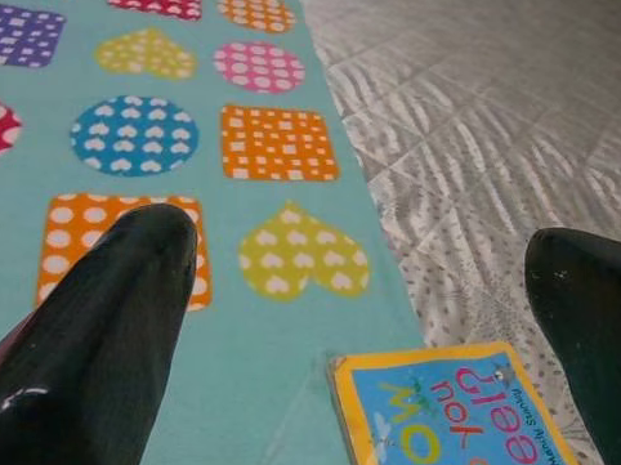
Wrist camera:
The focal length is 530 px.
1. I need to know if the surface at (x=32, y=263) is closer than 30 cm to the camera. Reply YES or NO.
NO
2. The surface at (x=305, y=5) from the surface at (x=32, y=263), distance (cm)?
66.5 cm
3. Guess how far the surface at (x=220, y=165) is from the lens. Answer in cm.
57.2 cm
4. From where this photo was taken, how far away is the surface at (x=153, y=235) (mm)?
86 mm
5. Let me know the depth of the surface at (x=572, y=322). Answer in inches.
3.4 in
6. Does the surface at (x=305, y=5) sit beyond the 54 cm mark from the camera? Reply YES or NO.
YES
